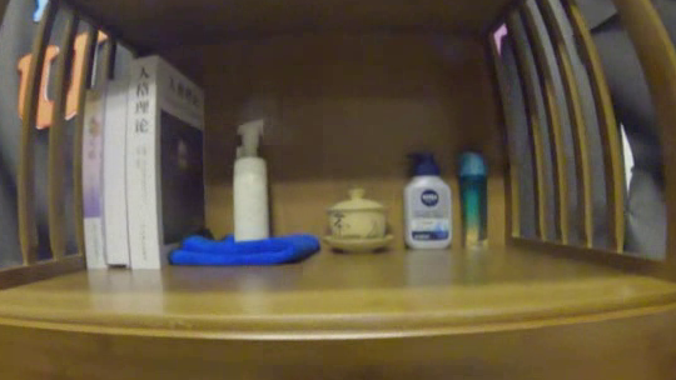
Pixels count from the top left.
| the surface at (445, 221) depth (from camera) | 0.510 m. |
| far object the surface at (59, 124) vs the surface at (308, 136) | The surface at (308, 136). |
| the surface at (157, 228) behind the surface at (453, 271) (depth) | 0.066 m. |
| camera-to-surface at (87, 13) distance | 0.394 m. |
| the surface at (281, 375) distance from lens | 0.176 m. |
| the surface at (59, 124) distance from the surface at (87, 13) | 0.190 m. |
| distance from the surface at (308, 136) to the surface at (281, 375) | 0.422 m. |
